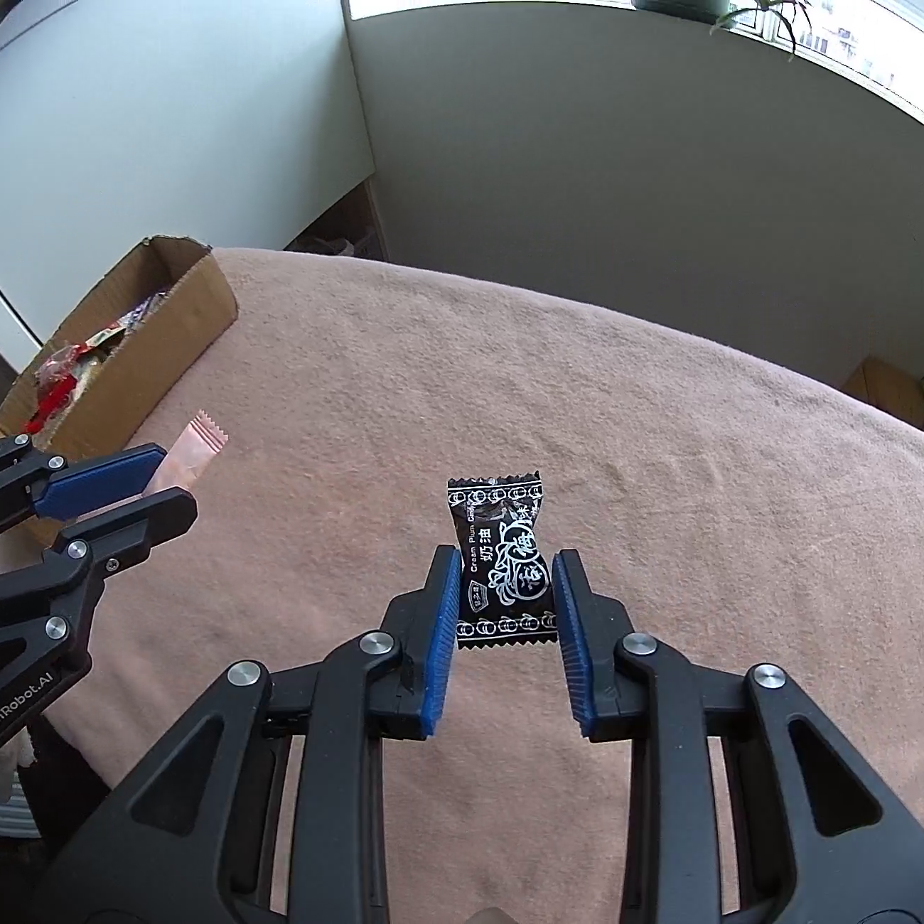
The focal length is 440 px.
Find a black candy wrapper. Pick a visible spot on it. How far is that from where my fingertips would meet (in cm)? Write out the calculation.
Where the fingertips would meet: at (504, 569), depth ≈ 12.9 cm
Black candy wrapper: at (505, 591), depth ≈ 10.9 cm
Forward = object depth − fingertip depth = 10.9 − 12.9 = -2.0 cm
Right of the fingertips ≈ 0.0 cm
Down from the fingertips ≈ 0.0 cm
Straight-line distance = √(forward² + right² + down²) = √((-2.0)² + 0.0² + 0.0²) = 2.0 cm
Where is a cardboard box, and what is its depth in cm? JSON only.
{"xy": [133, 379], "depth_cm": 21.7}
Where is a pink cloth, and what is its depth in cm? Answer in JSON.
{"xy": [757, 514], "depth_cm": 19.2}
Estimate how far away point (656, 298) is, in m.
0.692
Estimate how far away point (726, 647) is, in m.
0.163
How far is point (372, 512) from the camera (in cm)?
20.4
